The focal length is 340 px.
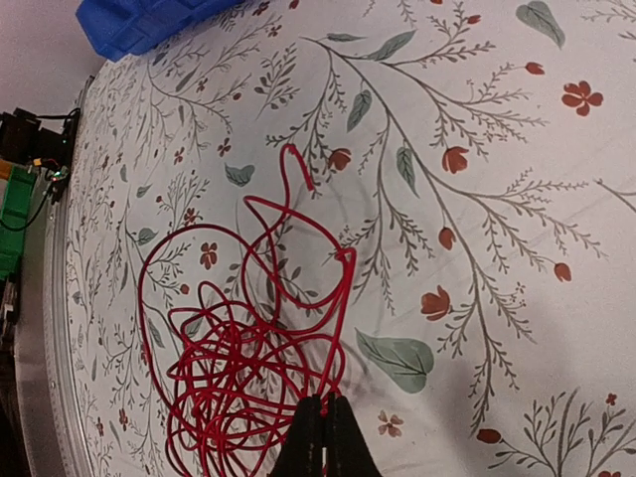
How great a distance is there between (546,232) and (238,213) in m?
0.15

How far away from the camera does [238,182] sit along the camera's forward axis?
18.7 centimetres

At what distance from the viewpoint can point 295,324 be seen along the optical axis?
146 mm

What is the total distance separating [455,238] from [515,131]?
1.91 inches

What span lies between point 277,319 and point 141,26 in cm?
33.2

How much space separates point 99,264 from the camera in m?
0.28

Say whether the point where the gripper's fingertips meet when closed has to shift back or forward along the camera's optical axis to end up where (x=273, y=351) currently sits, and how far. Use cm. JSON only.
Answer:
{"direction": "forward", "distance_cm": 5.4}

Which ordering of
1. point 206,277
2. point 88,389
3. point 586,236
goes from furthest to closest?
1. point 88,389
2. point 206,277
3. point 586,236

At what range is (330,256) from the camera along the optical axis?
0.472ft

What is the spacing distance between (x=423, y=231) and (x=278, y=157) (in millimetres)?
88

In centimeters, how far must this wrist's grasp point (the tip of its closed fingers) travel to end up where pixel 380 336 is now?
4.0

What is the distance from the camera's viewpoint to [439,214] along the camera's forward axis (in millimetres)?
122

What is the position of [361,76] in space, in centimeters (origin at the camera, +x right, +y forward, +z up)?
(2.1, 15.6, 8.0)

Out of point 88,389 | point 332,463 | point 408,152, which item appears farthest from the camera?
point 88,389

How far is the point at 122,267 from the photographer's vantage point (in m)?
0.25

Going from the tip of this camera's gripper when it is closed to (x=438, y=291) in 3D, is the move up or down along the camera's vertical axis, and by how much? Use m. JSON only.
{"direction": "up", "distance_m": 0.032}

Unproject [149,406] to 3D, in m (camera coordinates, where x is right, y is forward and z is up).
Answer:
(-0.119, 0.196, -0.120)

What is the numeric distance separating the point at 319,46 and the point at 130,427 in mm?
302

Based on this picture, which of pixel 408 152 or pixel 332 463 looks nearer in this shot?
pixel 332 463

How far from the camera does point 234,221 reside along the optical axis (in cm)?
18.2

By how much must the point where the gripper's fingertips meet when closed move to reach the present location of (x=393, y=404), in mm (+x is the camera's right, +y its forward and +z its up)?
(26, 21, -11)

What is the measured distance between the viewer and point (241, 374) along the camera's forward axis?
0.15 m

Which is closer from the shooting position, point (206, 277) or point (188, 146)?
point (206, 277)

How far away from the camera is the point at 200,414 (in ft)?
0.45

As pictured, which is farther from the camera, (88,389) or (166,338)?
(88,389)

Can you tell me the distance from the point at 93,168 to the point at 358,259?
38.9cm

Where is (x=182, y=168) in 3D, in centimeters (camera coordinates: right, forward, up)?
(-9.9, 22.7, 4.9)
